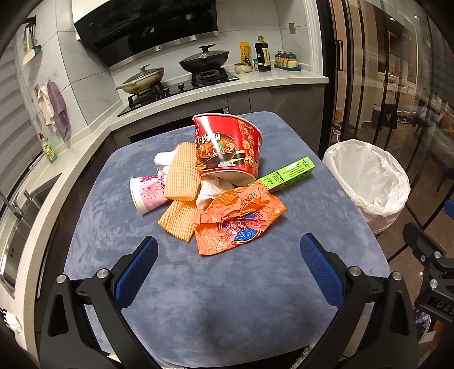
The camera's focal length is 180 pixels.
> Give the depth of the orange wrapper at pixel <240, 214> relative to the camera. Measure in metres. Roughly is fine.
The distance from the camera to the orange wrapper at pixel <240, 214> is 0.27 m.
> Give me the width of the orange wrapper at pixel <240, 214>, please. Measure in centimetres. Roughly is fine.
The width across the orange wrapper at pixel <240, 214> works out to 9 cm.
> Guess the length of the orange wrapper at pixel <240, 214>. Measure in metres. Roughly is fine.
Measured along its longest side, the orange wrapper at pixel <240, 214> is about 0.14 m.
